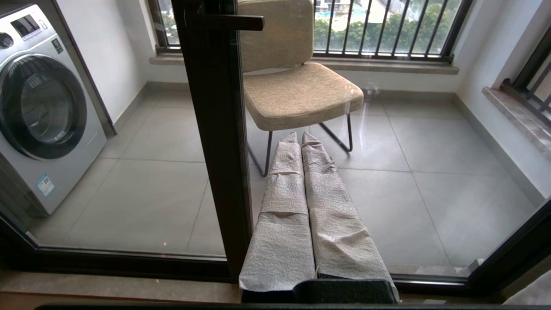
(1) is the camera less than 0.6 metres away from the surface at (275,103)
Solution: No
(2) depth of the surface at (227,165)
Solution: 0.64 metres
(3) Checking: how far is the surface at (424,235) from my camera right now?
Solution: 1.22 metres
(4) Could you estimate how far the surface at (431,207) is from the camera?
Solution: 1.32 metres
